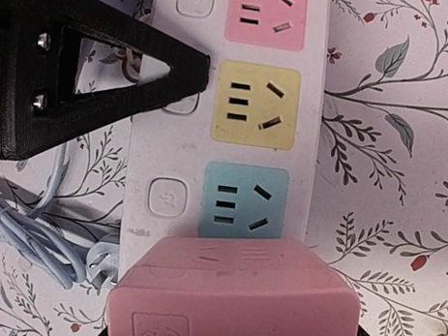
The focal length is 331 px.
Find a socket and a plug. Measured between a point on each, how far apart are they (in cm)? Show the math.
Socket: pixel (168, 153), depth ≈ 13.0 cm
Plug: pixel (234, 322), depth ≈ 6.6 cm
Difference across the image ≈ 4.6 cm
Depth difference = 13.0 - 6.6 = 6.4 cm
Total distance = sqrt(difference across the image^2 + depth difference^2) = sqrt(4.6^2 + 6.4^2) = 7.9 cm
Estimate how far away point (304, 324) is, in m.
0.07
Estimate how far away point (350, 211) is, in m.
0.18
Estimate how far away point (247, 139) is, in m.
0.13
